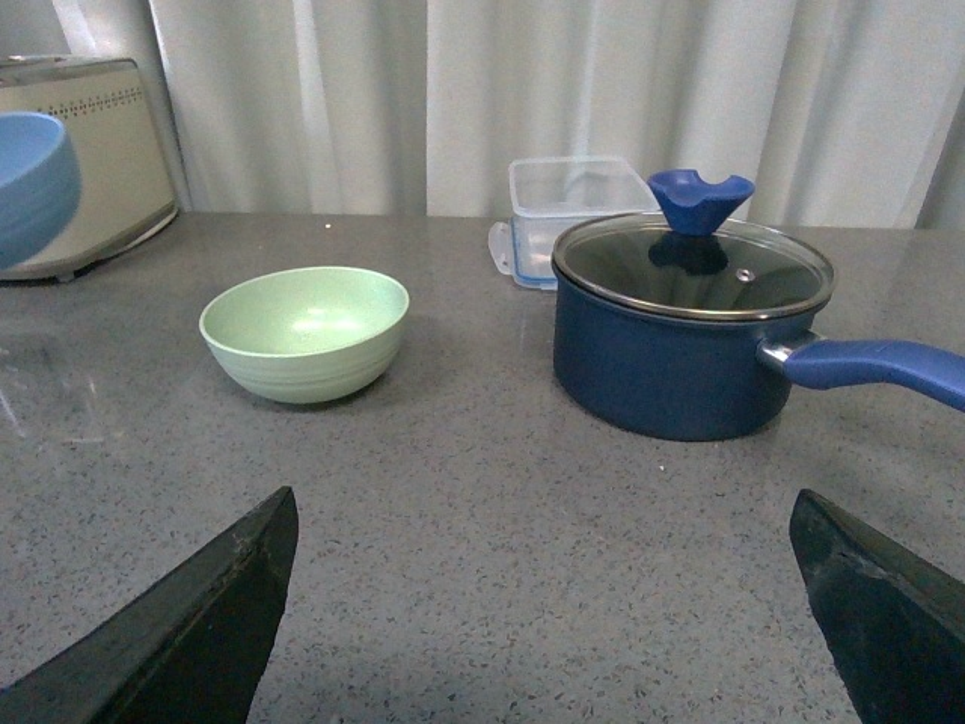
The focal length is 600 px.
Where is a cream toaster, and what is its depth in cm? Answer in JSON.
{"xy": [91, 150], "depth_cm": 57.7}
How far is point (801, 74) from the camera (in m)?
0.642
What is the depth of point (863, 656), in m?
0.083
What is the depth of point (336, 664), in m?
0.235
